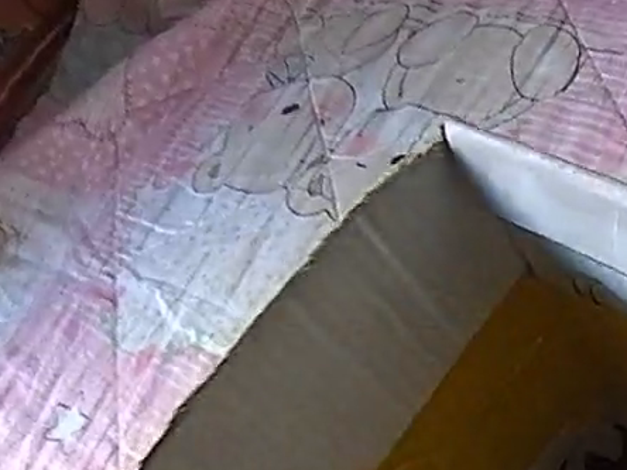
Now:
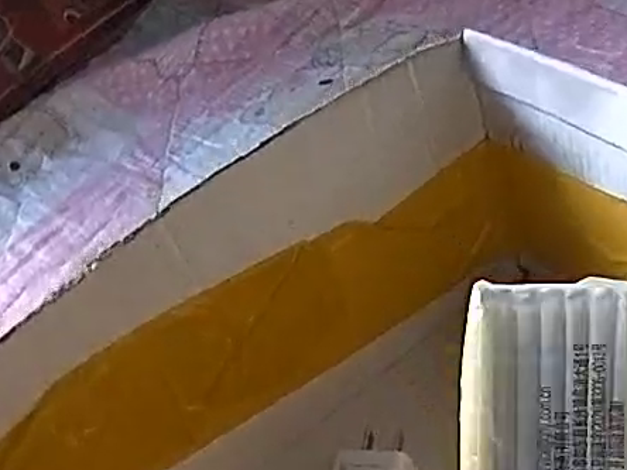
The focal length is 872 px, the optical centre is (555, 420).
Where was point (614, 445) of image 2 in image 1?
moved
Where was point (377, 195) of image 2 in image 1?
[371, 432]
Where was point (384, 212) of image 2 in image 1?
[390, 447]
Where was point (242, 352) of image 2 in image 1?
out of view
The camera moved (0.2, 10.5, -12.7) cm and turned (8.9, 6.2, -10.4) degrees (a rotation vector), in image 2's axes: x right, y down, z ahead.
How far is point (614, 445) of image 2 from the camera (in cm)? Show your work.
Match in image 1: it moved, so can't triangulate
Depth ≈ 10.4 cm
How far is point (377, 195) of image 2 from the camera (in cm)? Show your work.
Match in image 1: (371, 432)
Lens distortion: too large to triangulate
Depth ≈ 30.8 cm
